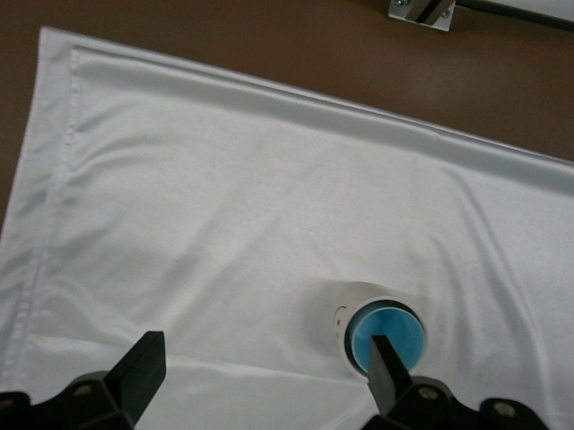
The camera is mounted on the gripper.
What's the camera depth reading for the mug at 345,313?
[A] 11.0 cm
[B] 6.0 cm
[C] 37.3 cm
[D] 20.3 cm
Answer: C
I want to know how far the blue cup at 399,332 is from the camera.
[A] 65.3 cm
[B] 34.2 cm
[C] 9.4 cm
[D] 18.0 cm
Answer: B
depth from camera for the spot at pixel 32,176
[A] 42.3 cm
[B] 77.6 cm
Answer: A
